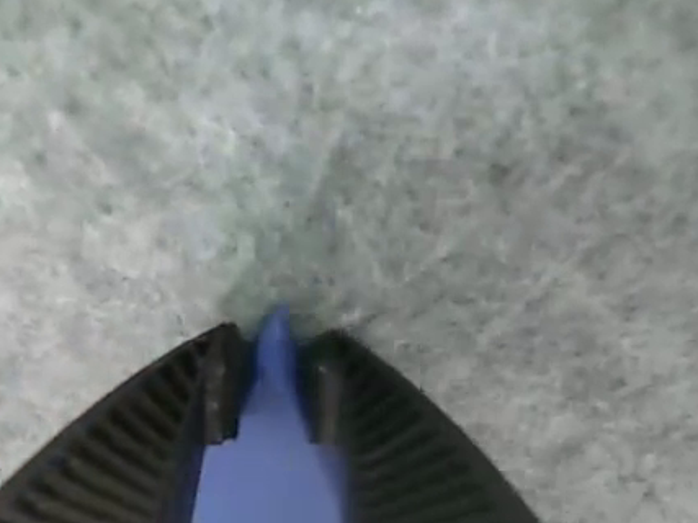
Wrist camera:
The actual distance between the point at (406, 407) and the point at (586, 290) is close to 3.4 centimetres.
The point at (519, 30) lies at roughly 9.7 centimetres from the camera.
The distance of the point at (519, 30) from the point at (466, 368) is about 5.4 centimetres.
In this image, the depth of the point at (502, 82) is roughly 10.0 centimetres.
